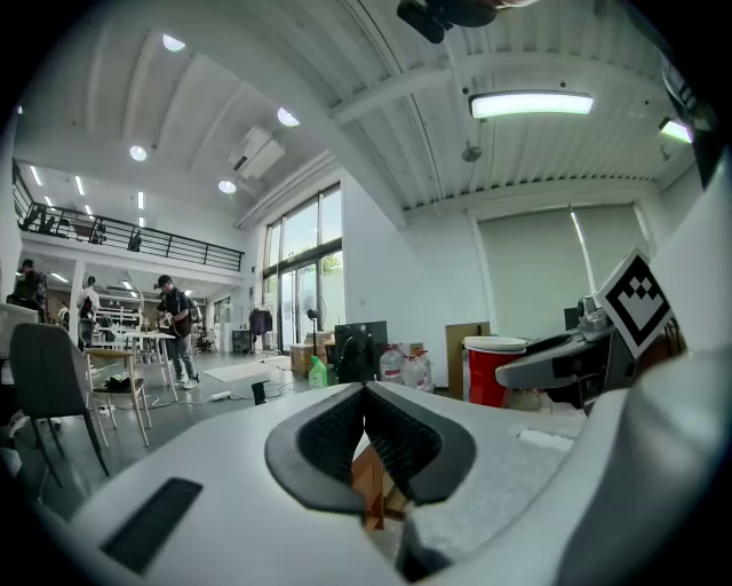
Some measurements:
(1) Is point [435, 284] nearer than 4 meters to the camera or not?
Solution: Yes
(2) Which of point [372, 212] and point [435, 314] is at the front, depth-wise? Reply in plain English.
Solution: The nearer one is point [435, 314].
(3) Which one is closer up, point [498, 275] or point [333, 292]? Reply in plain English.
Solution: Should be point [498, 275].
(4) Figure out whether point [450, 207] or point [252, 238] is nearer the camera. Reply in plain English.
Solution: Point [450, 207], it seems.
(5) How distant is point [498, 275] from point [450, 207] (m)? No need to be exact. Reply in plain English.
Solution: They're about 1.2 meters apart.
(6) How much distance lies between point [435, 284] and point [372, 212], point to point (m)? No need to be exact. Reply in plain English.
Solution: My estimate is 1.7 meters.
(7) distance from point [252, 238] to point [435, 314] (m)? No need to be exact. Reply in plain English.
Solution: I'd say 6.0 meters.
